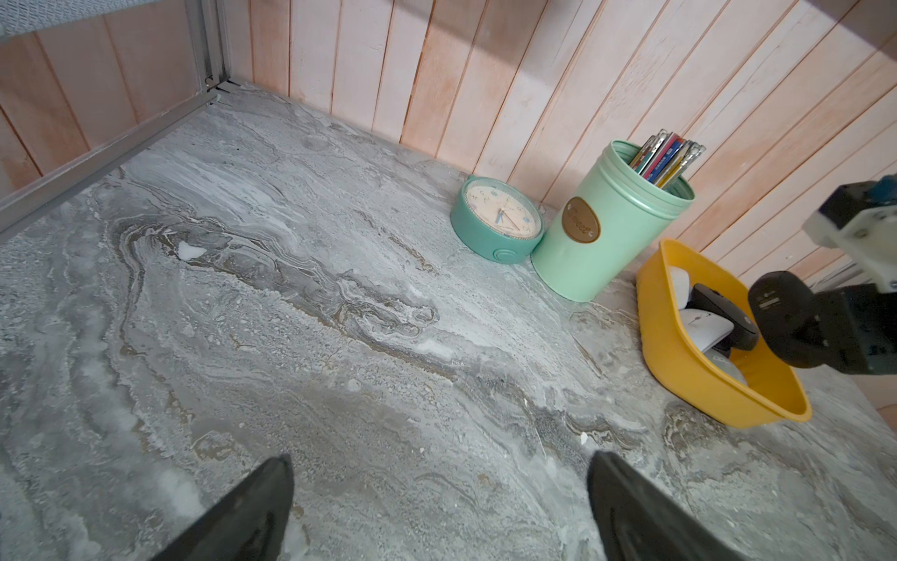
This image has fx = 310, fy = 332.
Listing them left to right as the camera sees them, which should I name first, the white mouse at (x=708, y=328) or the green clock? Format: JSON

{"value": "the green clock"}

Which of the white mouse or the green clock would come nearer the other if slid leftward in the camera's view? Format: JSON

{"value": "the white mouse"}

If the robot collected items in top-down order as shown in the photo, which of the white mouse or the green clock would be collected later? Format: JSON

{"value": "the white mouse"}

